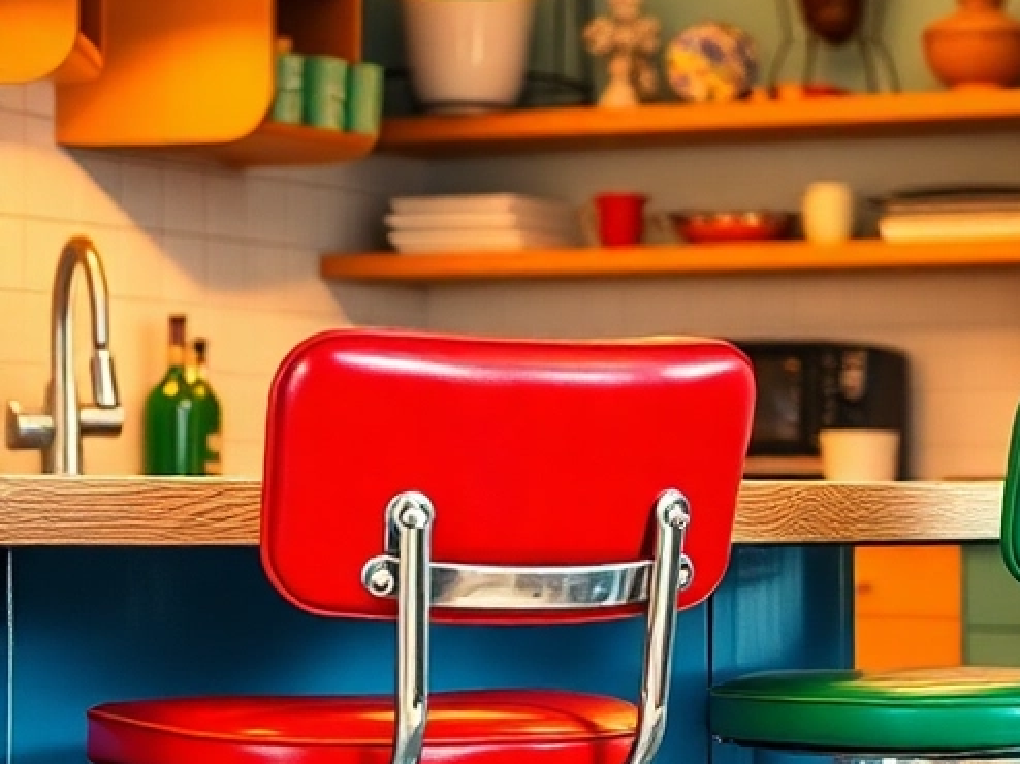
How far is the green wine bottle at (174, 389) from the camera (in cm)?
601.6
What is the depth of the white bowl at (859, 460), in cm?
625.0
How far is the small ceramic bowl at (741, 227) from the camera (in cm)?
650.4
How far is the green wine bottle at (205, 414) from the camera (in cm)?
607.4
